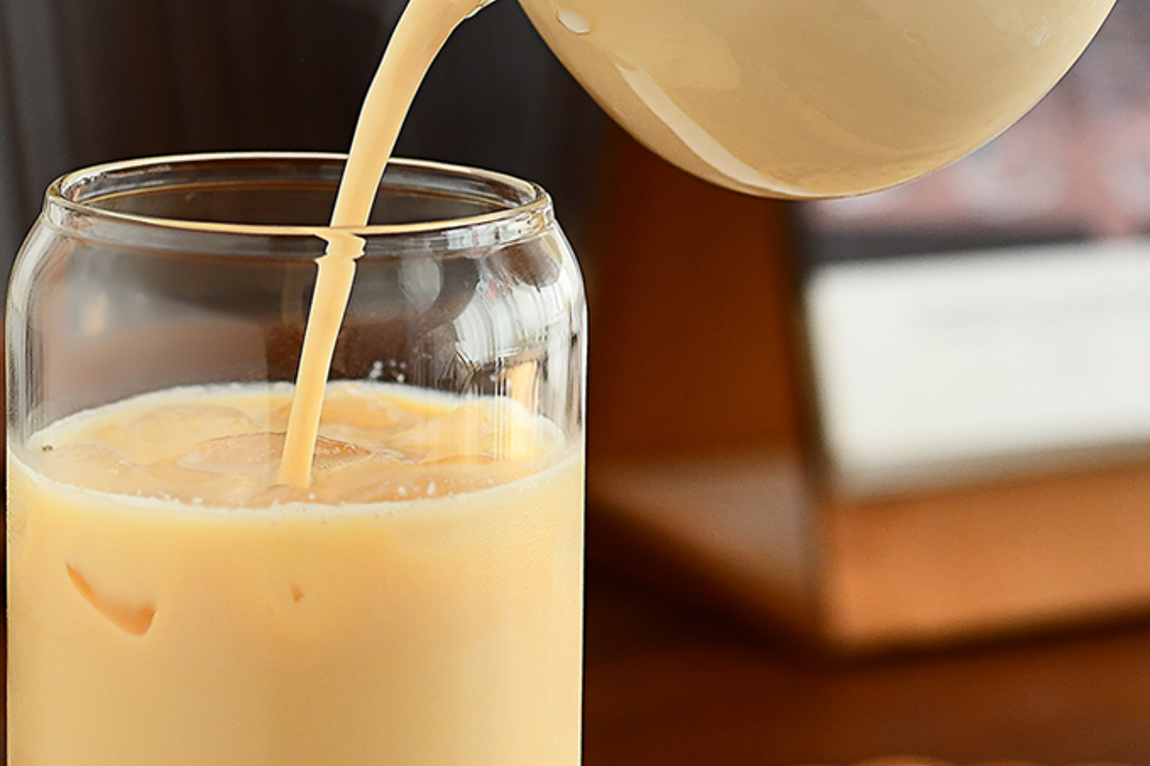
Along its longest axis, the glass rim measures 6.2 cm.
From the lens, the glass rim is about 39.9 cm away.
